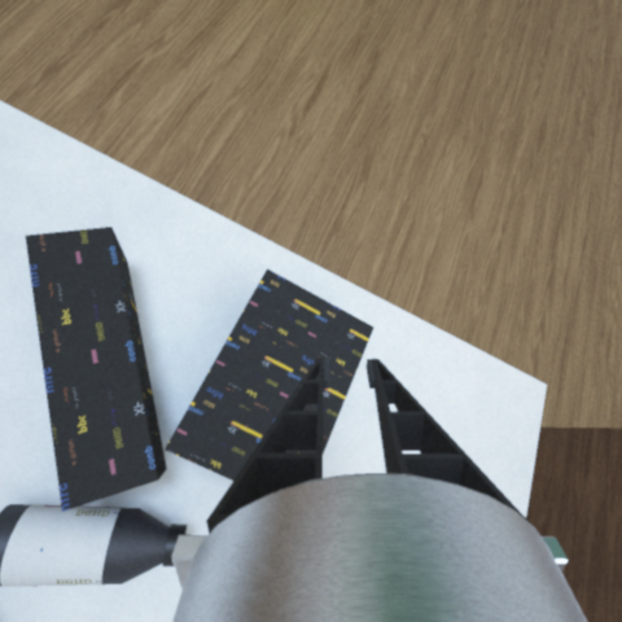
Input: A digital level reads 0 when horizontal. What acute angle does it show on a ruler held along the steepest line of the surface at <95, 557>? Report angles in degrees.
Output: 4
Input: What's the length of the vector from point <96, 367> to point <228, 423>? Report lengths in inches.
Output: 4.2
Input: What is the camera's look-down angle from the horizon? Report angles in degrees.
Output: 68
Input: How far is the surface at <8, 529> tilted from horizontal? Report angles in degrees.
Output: 34
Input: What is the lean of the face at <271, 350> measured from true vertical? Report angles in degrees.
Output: 90
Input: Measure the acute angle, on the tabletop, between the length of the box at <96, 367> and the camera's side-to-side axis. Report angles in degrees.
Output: 74
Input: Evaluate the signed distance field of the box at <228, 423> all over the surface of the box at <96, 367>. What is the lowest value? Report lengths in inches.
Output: 0.3
